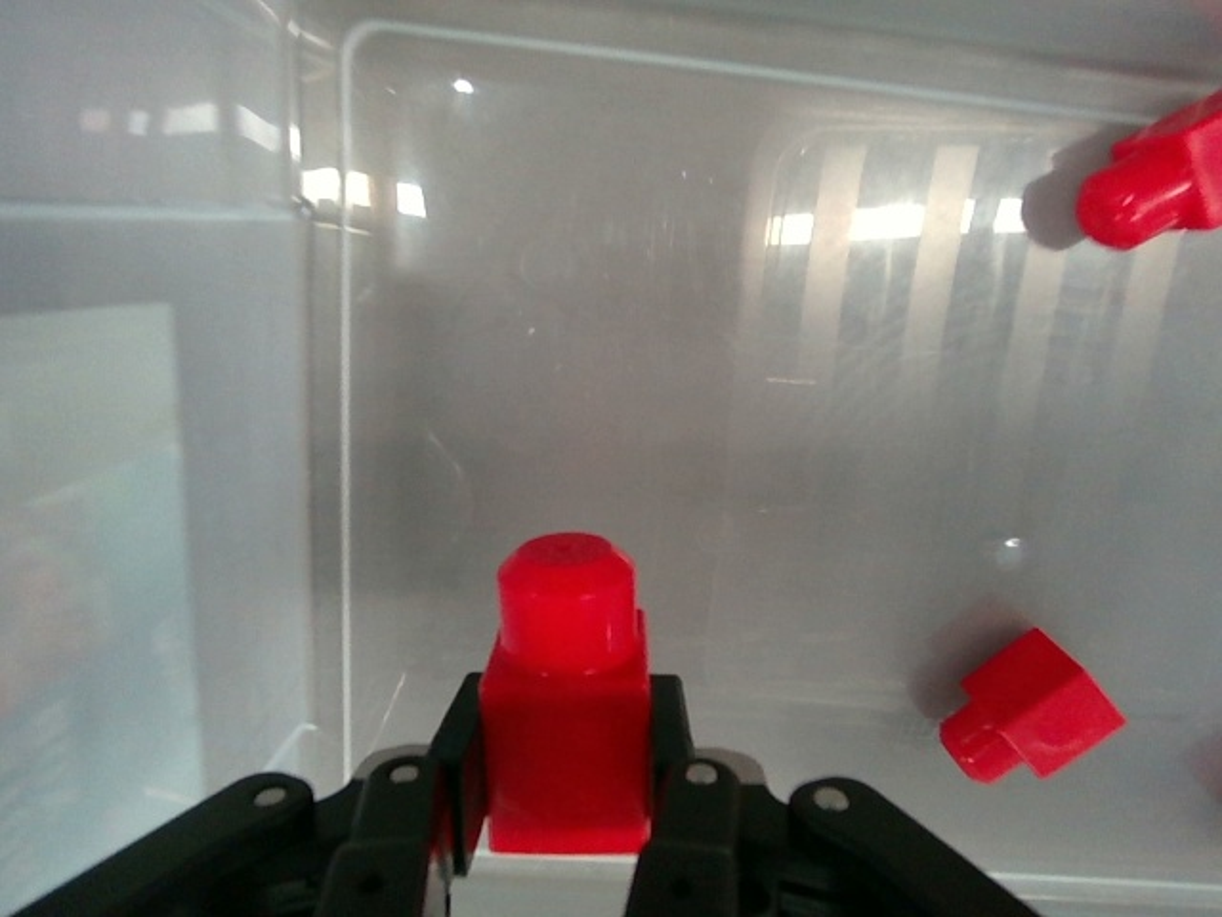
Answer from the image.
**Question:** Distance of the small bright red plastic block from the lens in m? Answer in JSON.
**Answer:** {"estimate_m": 0.130}

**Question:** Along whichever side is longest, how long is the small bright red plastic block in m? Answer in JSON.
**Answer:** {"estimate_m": 0.059}

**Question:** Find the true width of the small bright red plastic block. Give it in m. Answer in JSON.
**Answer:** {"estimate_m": 0.030}

